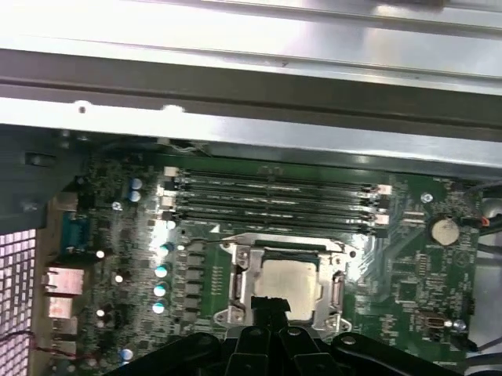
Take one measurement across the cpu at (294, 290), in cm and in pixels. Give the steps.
Real size ≈ 4.8 cm
Edges: (255, 285), (318, 293)
Apparent size = √((318 − 255)² + (293 − 285)²) = 64 px
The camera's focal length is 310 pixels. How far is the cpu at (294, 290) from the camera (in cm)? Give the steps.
Depth = focal length × real size ÷ apparent size = 310 × 4.8 ÷ 64 = 23.2 cm
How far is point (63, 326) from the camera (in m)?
0.216
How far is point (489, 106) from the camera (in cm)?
8.0
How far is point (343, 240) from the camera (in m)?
0.233
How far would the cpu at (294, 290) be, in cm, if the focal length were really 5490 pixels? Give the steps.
Depth = focal length × real size ÷ apparent size = 5490 × 4.8 ÷ 64 = 411.8 cm
